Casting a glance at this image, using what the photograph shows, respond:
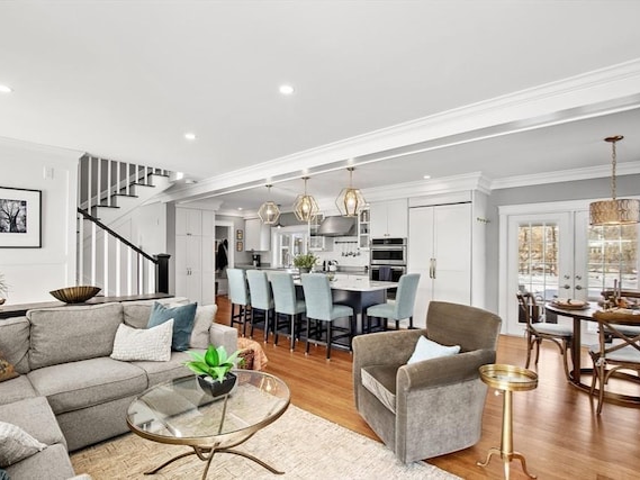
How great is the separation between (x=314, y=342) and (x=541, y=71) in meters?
4.07

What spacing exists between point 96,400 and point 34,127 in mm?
2882

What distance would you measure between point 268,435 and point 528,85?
10.4 feet

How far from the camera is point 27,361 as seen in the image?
8.69 ft

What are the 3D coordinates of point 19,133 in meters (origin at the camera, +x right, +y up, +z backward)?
(-3.19, 1.13, -3.85)

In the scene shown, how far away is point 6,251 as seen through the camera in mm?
4092

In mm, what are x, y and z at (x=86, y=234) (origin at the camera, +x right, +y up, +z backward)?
(-3710, 90, -5748)

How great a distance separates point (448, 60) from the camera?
91.2 inches

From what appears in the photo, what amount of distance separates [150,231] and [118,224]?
83 centimetres

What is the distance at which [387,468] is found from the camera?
2.25 meters

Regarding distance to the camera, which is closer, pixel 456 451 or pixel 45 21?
pixel 45 21

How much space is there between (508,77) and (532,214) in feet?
12.5

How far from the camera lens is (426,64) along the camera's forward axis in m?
2.38

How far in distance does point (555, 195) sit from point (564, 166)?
597mm

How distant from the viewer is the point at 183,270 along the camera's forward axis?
741 centimetres

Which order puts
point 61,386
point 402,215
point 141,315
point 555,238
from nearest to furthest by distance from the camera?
point 61,386, point 141,315, point 555,238, point 402,215

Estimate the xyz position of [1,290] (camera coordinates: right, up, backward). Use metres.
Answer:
(-3.47, -0.55, -3.96)

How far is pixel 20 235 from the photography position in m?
4.19

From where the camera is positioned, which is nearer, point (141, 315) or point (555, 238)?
point (141, 315)

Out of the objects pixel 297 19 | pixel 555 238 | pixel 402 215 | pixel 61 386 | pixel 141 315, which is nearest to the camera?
pixel 297 19

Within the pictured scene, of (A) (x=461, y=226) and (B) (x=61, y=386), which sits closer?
(B) (x=61, y=386)

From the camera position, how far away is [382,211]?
6.75m

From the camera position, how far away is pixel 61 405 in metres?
2.31
